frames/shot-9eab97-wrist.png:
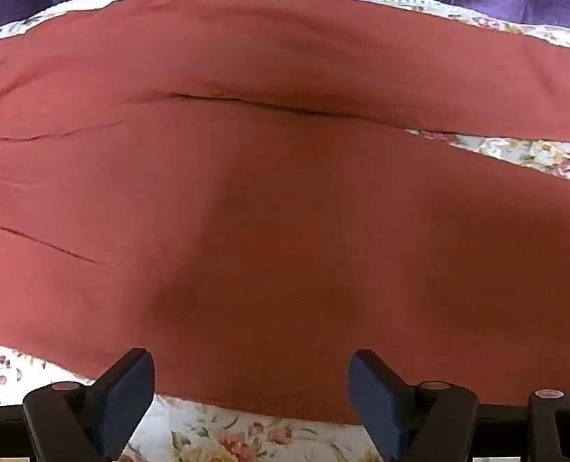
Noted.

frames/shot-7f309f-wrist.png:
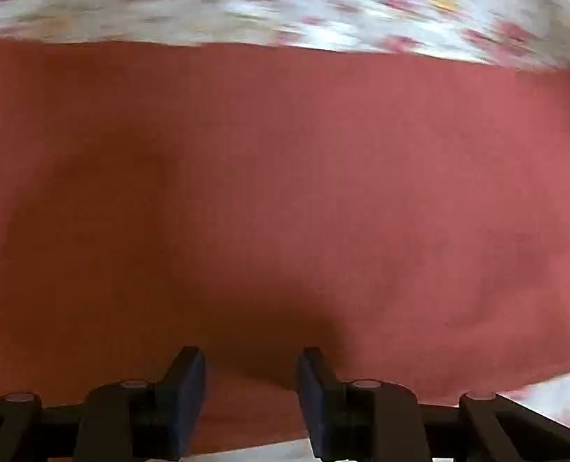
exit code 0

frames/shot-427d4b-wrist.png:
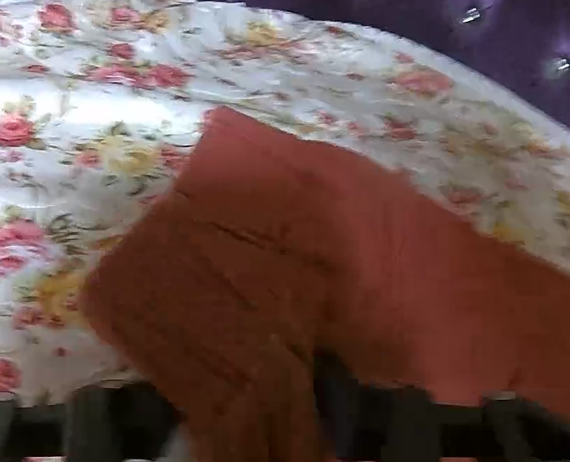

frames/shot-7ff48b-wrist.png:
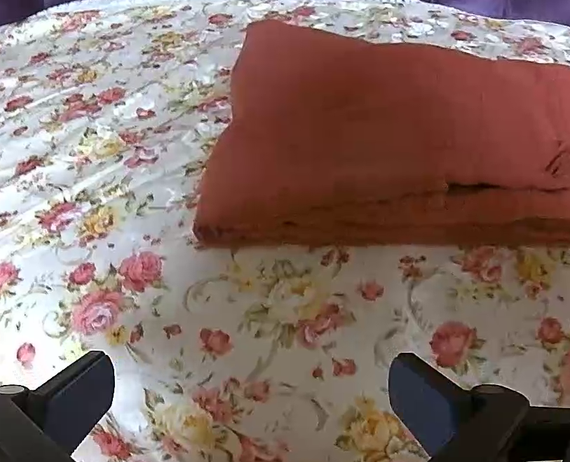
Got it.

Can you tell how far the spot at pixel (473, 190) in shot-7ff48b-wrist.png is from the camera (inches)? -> about 10 in
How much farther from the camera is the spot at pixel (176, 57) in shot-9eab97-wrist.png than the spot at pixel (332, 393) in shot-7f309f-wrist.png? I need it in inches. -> 13 in
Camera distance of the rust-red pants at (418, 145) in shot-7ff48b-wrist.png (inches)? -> about 11 in
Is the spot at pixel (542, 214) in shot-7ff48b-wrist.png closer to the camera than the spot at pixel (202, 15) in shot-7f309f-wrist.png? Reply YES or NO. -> YES
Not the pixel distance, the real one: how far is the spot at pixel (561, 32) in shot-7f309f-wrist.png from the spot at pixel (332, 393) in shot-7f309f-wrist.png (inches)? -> about 13 in
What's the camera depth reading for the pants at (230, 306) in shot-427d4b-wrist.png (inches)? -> about 6 in
